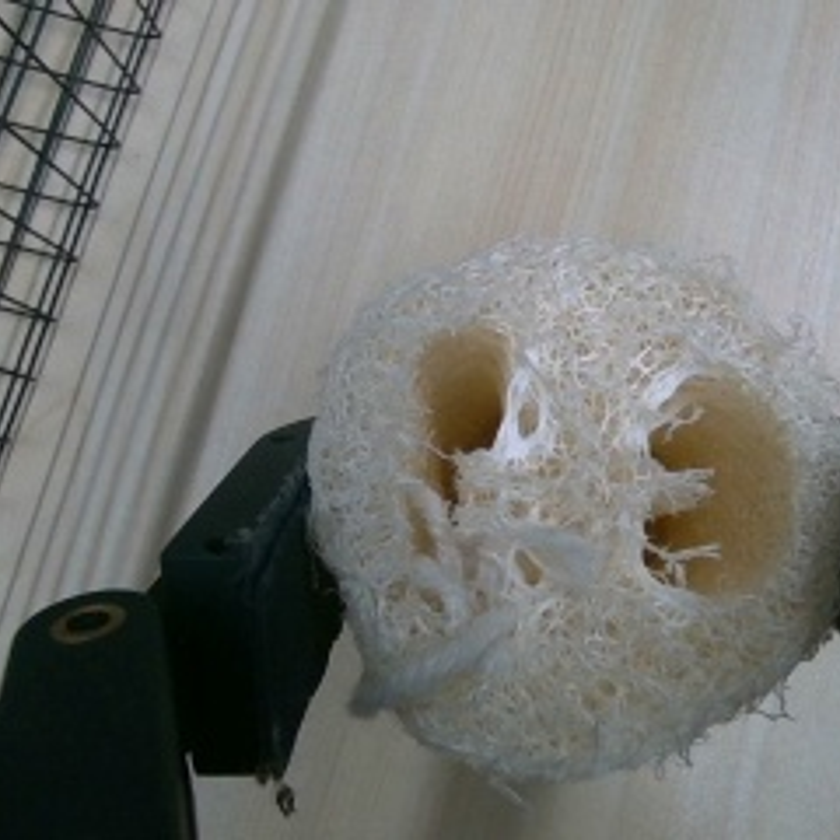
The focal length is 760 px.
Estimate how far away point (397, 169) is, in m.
0.17
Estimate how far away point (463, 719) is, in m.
0.07
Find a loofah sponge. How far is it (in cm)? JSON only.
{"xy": [579, 446], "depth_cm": 8.0}
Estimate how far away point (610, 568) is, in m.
0.08
